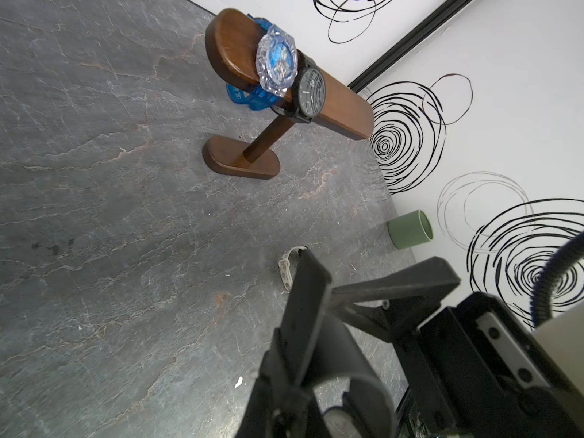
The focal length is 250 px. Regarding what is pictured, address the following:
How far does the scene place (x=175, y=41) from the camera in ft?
1.124

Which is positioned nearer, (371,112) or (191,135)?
(191,135)

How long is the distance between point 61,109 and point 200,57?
0.707 ft

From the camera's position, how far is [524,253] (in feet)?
2.064

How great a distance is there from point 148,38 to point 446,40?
0.746 meters

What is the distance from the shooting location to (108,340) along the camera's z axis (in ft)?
0.620

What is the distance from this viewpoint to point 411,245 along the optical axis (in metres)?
0.641

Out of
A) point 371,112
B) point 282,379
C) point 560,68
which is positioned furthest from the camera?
point 560,68

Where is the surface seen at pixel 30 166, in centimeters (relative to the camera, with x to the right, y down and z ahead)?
(-21.2, -4.0, 18.8)

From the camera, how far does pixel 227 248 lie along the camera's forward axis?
29.5 centimetres

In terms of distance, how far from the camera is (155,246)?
9.32 inches

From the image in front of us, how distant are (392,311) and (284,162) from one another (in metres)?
0.314

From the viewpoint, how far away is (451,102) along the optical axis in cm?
69.3

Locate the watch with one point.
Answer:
(357, 361)

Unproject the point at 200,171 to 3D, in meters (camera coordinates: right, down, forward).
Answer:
(-0.115, -0.056, 0.302)

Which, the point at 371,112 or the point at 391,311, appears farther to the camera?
the point at 371,112

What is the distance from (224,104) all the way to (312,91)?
0.631 ft

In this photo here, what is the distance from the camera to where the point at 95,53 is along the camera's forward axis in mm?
256
